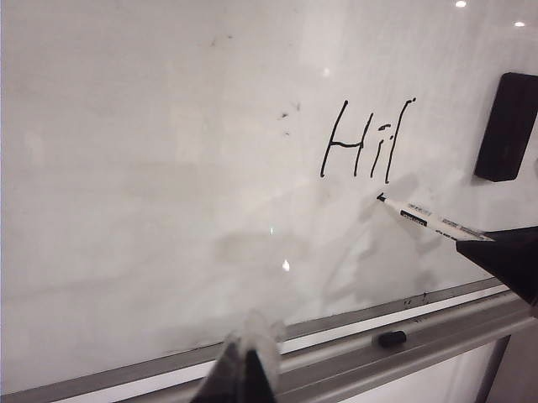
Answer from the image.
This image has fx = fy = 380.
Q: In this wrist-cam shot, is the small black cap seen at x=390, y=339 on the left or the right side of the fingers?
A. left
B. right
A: B
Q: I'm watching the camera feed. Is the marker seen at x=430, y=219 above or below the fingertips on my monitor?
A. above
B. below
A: A
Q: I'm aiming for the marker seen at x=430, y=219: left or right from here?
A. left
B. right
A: B
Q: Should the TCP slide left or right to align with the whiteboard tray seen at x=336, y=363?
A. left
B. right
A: B
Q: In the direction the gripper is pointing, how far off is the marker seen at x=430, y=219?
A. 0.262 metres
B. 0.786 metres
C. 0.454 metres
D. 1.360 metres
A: A
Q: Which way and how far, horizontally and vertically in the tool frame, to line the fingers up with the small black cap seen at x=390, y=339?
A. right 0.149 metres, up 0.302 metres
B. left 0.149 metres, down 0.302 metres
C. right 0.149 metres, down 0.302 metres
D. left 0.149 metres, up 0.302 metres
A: C
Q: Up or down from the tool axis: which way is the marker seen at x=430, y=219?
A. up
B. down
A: B
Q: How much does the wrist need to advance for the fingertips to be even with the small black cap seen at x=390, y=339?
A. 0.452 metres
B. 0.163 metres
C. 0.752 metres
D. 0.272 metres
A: D
